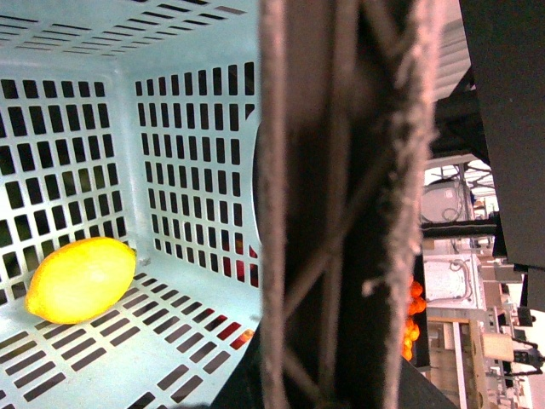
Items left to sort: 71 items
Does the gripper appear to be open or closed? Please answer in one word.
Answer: Open
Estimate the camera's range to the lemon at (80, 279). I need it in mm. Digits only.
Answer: 264
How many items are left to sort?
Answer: There are 71 items left to sort.
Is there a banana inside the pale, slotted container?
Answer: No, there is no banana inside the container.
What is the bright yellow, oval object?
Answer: A lemon
